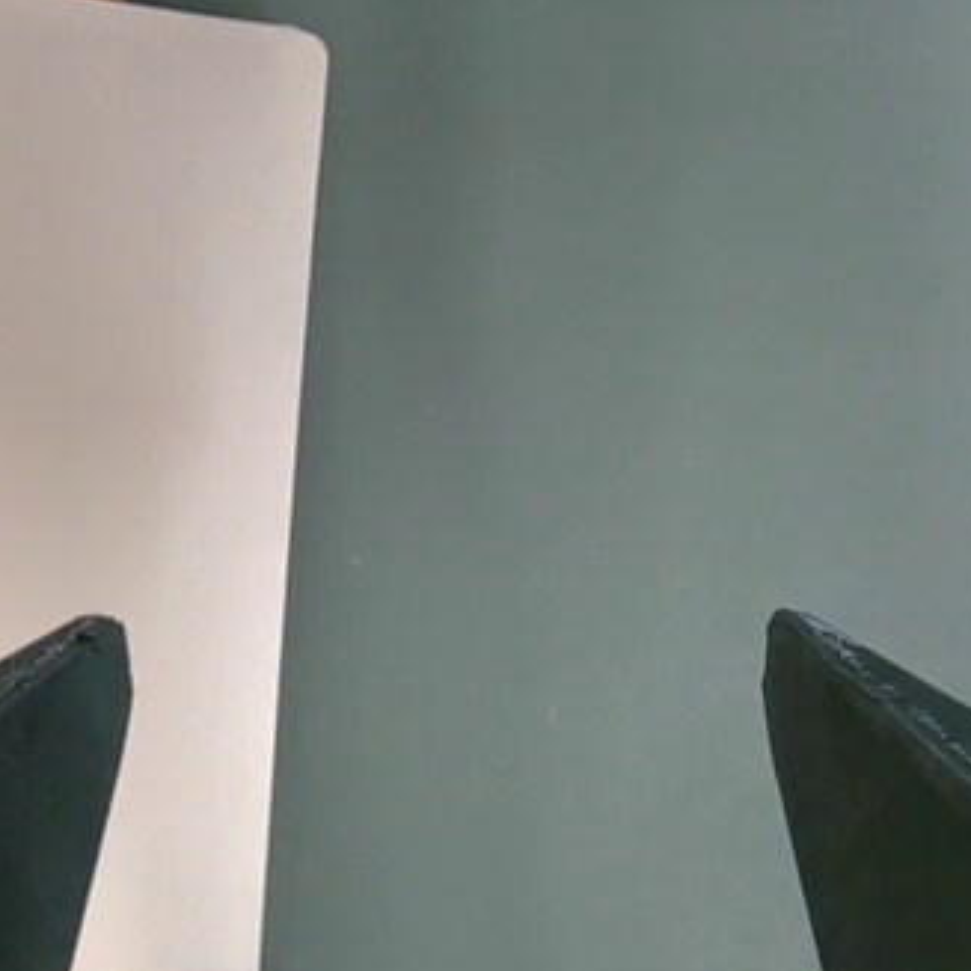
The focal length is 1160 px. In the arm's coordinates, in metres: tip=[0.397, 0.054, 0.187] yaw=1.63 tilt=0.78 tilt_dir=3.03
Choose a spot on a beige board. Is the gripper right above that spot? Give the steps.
Beige board: at (7, 218)
Where the gripper would land: (352, 501)
Gap right in the picture ≈ -0.078 m
Gap up in the picture ≈ 0.069 m
Picture right, in the arm's axes = (cos(yaw), sin(yaw)) = (cos(1.63), sin(1.63)) = (-0.059, 0.998)
Picture up, in the arm's axes = (-sin(yaw), cos(yaw)) = (-0.998, -0.059)
Move = gap right × picture right + gap up × picture up = -0.078 × (-0.059, 0.998) + 0.069 × (-0.998, -0.059) = (-0.064, -0.082) m
Target = tip + move = (0.397, 0.054) + (-0.064, -0.082) = (0.333, -0.028) m
Distance to move = √((-0.064)² + (-0.082)²) = 0.104 m
Lined up (within 0.02 m)? 0.104 ≥ 0.02, so no
